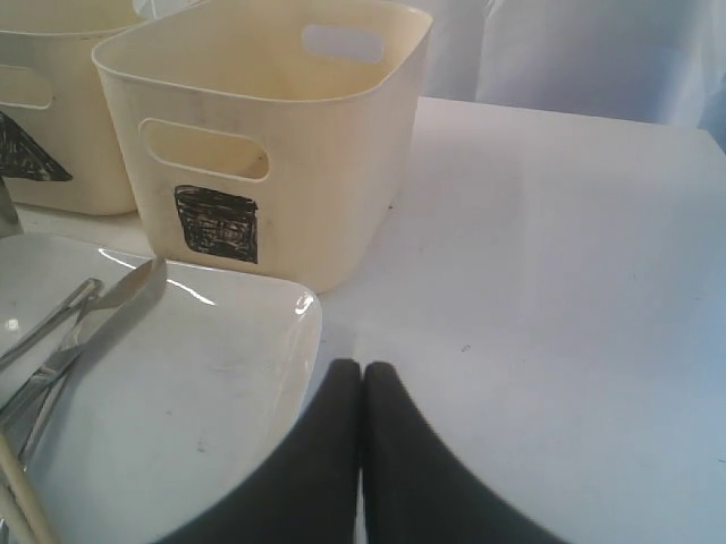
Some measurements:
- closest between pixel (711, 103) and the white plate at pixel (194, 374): white plate at pixel (194, 374)
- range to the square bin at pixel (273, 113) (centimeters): 29
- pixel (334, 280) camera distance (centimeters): 39
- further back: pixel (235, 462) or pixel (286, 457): pixel (235, 462)
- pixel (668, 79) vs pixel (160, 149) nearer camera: pixel (160, 149)
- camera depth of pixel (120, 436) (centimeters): 29
